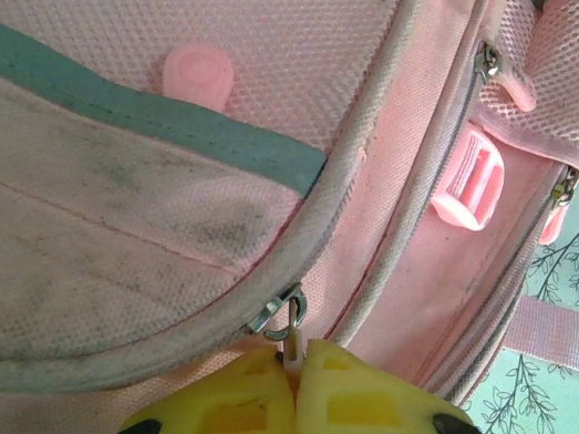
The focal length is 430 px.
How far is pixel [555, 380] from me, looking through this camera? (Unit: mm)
Close to 185 mm.
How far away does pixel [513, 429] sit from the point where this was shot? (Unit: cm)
The camera is 17.7 cm from pixel [513, 429].
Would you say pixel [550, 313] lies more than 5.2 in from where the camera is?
Yep
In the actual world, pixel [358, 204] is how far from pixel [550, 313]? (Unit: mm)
About 132 mm apart.
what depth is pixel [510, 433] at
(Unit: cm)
Maybe 17.6 cm.
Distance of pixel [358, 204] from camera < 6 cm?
Nope
